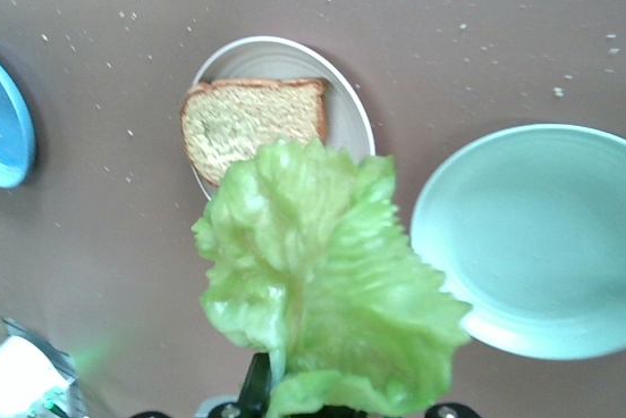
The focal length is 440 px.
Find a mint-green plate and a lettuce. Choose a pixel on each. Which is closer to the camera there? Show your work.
Mint-green plate: pixel (547, 222), depth ≈ 34.5 cm
Lettuce: pixel (320, 284), depth ≈ 13.3 cm
Depths: 13.3 < 34.5
Closer to the camera: lettuce
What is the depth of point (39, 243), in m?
0.69
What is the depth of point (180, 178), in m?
0.50
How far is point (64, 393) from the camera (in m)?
0.82
